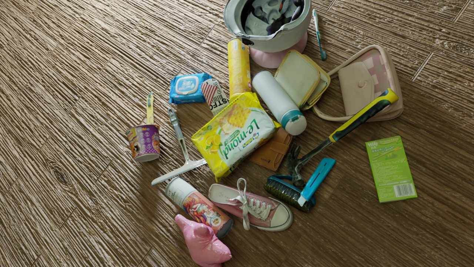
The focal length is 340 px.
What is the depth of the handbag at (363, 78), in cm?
92.0
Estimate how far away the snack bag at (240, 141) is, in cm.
97.4
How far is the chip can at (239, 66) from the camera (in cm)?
107.0
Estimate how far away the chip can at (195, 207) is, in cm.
96.9
